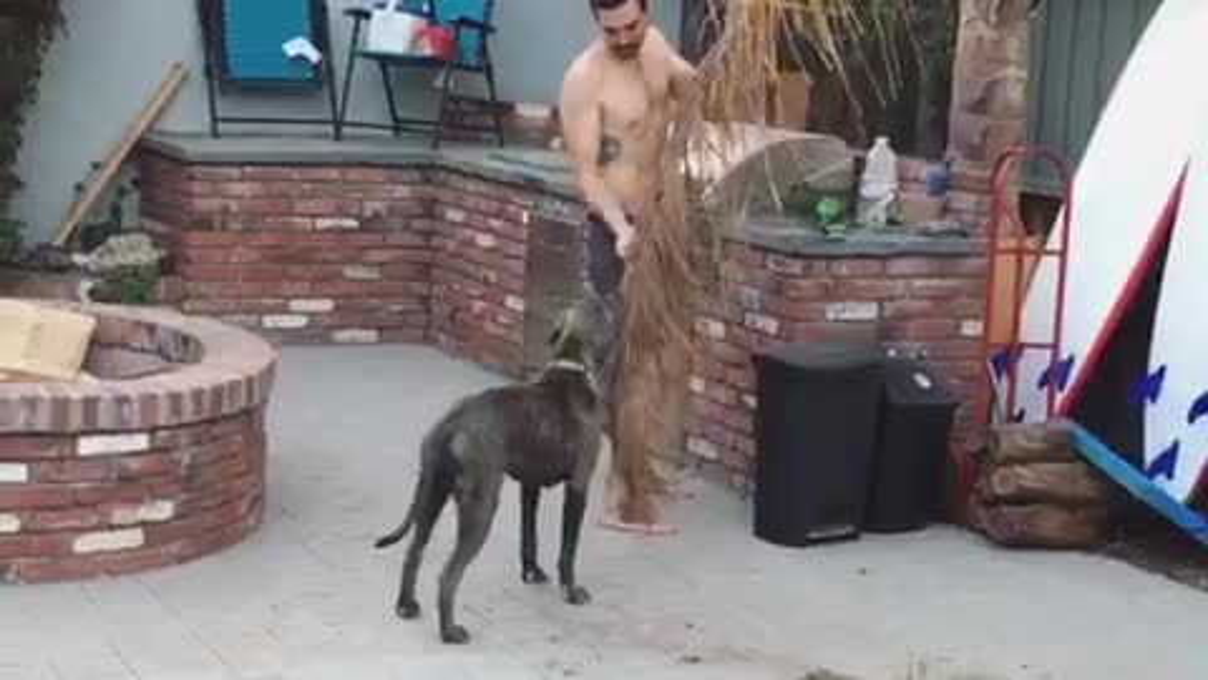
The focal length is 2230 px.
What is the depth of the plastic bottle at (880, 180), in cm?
814.8
